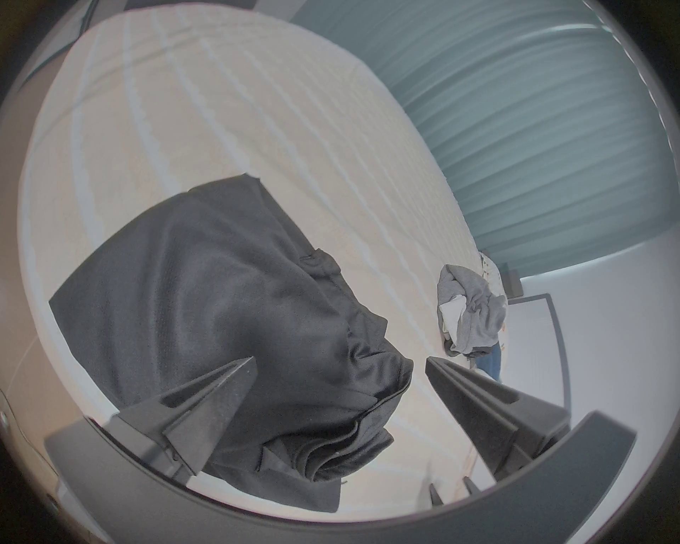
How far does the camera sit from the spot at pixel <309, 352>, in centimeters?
The spot at pixel <309, 352> lies at roughly 15.7 centimeters from the camera.

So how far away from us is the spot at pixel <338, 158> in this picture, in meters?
The camera is separated from the spot at pixel <338, 158> by 0.273 meters.

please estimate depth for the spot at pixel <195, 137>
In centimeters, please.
Along the camera's viewing axis, the spot at pixel <195, 137> is 13.3 centimeters out.

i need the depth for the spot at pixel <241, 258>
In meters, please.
Along the camera's viewing axis, the spot at pixel <241, 258> is 0.140 meters out.

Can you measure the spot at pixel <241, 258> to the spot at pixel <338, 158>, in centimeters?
The 3D distance between the spot at pixel <241, 258> and the spot at pixel <338, 158> comes to 23.3 centimeters.

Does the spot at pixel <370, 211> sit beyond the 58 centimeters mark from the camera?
No

